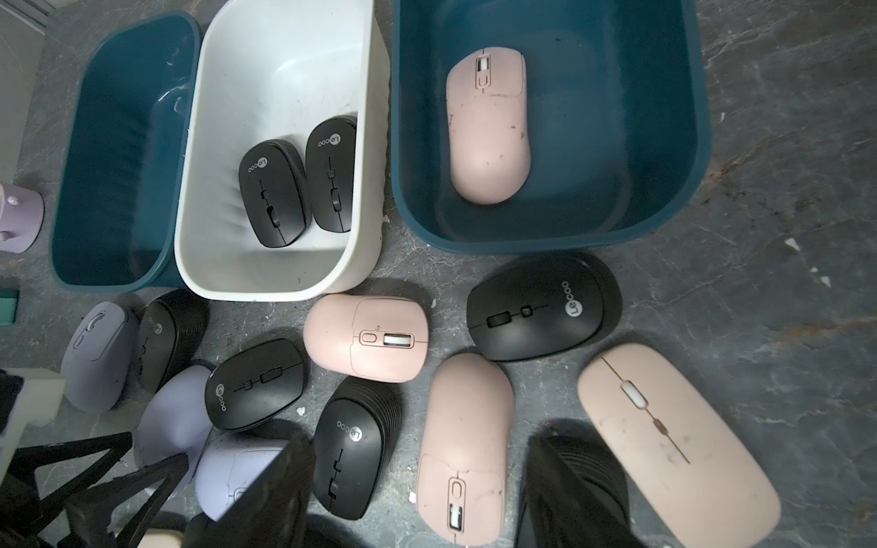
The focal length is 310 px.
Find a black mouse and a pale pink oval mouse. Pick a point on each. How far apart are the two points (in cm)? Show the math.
Black mouse: pixel (361, 417), depth ≈ 21.6 cm
Pale pink oval mouse: pixel (485, 90), depth ≈ 21.4 cm
Gap across the image ≈ 23.1 cm
Depth gap = 21.6 − 21.4 = 0.2 cm
Distance = √(gap across the image² + depth gap²) = √(23.1² + 0.2²) = 23.1 cm
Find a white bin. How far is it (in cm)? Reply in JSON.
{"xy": [293, 65], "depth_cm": 30.7}
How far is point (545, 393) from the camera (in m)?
0.21
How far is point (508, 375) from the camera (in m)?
0.22
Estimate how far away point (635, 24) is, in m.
0.20
